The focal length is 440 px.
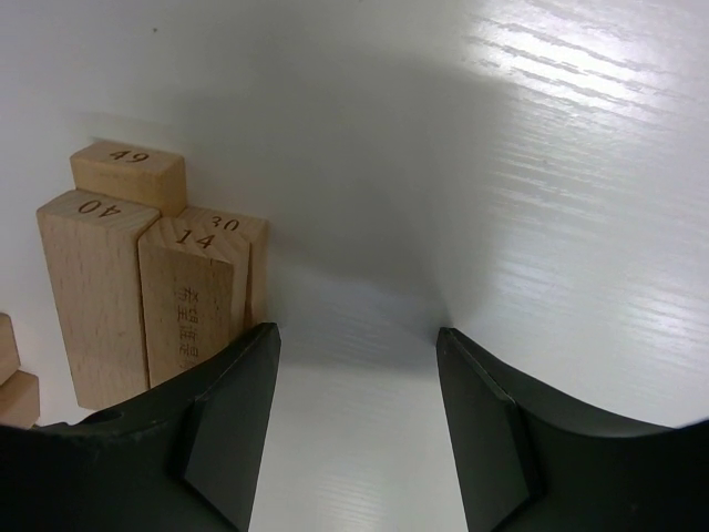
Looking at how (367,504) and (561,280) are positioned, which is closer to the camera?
(561,280)

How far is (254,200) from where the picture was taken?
127mm

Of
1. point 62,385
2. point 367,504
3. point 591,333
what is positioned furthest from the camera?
point 367,504

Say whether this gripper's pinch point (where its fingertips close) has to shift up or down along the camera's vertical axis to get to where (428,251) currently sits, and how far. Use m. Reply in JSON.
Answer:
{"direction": "up", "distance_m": 0.028}

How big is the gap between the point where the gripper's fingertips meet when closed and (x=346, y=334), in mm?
4

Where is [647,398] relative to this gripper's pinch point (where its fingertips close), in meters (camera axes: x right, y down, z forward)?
(0.106, 0.024, 0.007)

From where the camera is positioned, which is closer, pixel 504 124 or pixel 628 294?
pixel 504 124

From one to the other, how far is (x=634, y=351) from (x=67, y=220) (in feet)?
0.569

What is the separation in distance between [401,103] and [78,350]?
117mm

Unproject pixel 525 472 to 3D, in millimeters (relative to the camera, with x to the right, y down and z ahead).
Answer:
(26, 32, 69)

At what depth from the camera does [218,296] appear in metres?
0.116

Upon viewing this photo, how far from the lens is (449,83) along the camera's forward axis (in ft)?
0.345

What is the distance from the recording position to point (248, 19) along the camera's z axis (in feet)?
0.333

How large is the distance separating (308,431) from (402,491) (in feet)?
0.186

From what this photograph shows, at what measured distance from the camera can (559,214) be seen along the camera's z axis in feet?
0.397

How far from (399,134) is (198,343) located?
80mm

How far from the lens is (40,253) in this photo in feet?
0.475

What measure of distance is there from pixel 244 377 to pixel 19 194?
0.314ft

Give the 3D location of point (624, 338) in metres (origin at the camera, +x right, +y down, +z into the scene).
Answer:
(0.086, 0.022, 0.142)

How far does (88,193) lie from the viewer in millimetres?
117

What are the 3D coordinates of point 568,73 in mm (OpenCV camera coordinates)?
(49, -47, 102)

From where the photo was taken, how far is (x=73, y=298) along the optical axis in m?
0.120

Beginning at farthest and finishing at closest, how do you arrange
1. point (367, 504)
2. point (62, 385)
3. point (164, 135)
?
point (367, 504)
point (62, 385)
point (164, 135)

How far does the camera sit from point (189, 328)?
12.1 cm

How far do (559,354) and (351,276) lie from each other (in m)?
0.076

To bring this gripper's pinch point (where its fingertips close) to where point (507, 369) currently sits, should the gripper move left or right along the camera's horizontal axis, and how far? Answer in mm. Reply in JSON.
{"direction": "right", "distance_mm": 36}

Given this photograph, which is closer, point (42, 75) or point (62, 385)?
point (42, 75)
